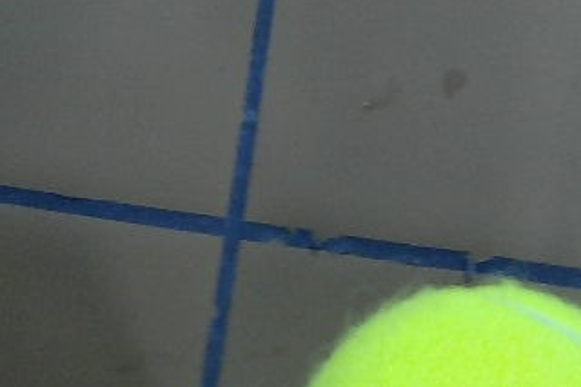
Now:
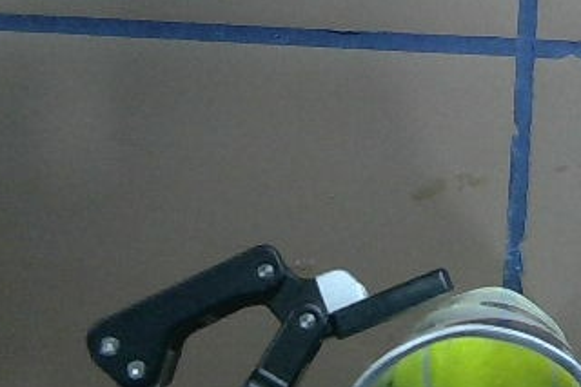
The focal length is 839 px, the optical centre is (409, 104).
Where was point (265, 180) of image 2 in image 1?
out of view
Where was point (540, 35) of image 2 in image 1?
[248, 217]
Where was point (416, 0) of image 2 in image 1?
[139, 173]
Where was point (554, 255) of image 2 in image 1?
out of view
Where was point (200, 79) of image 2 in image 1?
out of view
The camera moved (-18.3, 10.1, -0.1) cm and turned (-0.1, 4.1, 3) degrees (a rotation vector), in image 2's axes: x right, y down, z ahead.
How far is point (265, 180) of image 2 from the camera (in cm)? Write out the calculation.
In image 1: out of view, so can't triangulate
Depth ≈ 44.5 cm
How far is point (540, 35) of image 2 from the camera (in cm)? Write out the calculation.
In image 1: (248, 217)
Lens distortion: small
With the camera's turn undone = (248, 217) rotated by (0.1, -4.1, -3) degrees = (191, 227)
Parallax in x = 191 − 540 = -349 px
Pixels from centre = 191 − 409 = -218 px
Depth = (focal length × move right − pixels from centre × move ahead) ÷ parallax = (839 × (-18.3) − (-218) × (-0.1)) ÷ (-349) = (-15353.7 − 21.8) ÷ (-349) = -15375.5 ÷ (-349) = 44.1 cm
